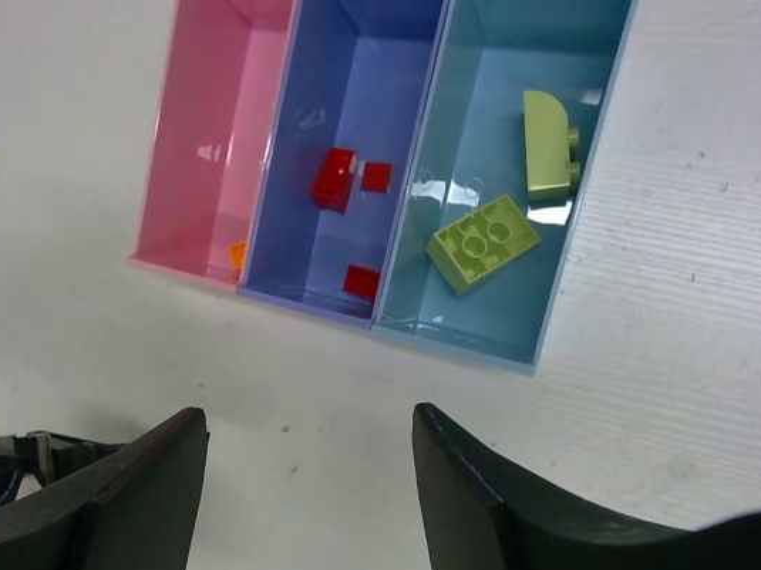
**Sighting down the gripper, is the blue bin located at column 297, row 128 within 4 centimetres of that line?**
Yep.

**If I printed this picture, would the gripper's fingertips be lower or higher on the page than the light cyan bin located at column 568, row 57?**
Lower.

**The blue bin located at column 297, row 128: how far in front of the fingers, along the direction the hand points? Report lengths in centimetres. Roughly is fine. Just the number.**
20

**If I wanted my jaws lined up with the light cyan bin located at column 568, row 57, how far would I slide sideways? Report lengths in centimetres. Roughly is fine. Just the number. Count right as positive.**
13

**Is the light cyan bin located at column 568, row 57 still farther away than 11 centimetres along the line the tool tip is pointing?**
Yep.

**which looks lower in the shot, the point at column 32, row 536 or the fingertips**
The point at column 32, row 536.

